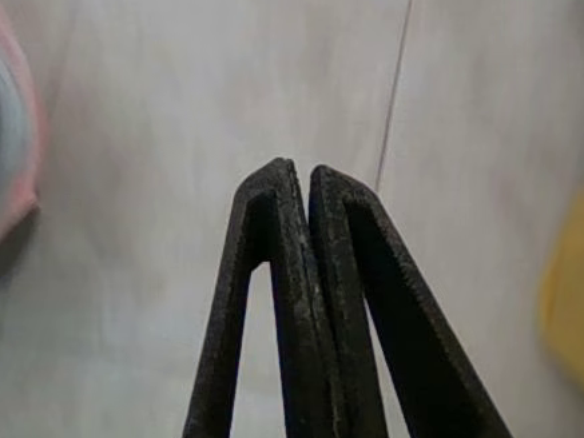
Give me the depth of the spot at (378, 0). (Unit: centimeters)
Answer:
Roughly 78.8 centimeters.
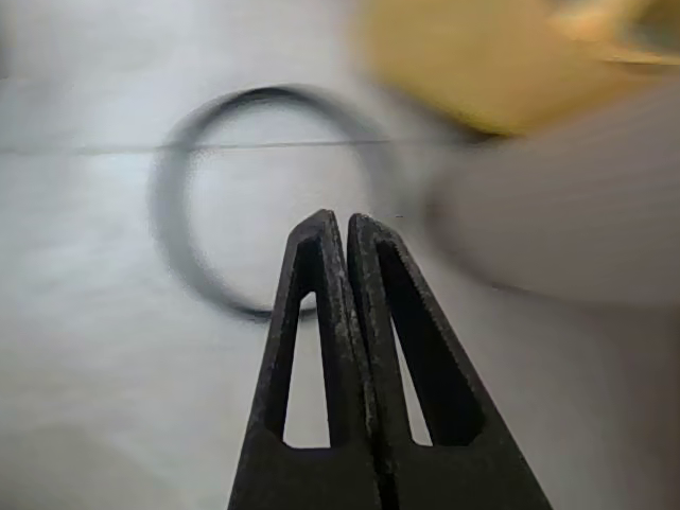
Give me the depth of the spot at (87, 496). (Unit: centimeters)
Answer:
Roughly 69.0 centimeters.
